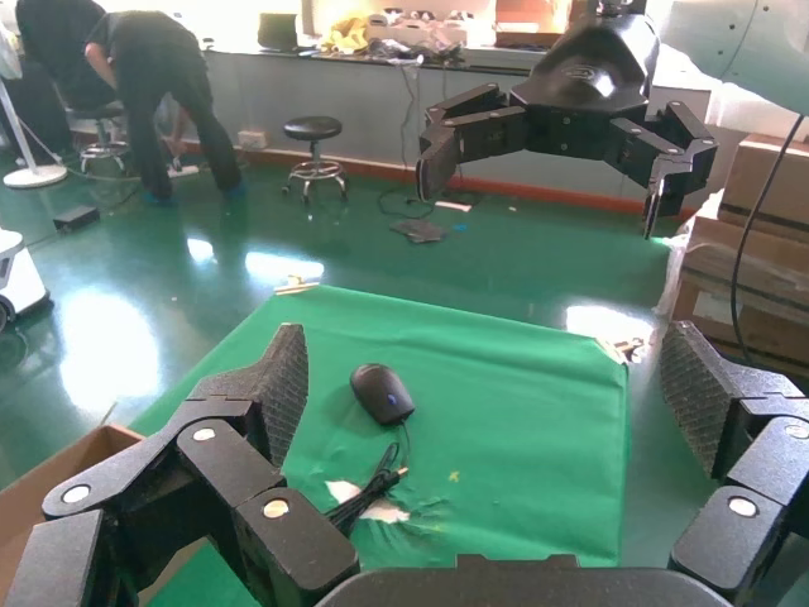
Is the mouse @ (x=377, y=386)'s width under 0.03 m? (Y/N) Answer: N
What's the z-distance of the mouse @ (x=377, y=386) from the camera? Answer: about 0.704 m
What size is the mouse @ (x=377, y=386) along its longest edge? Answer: about 0.088 m
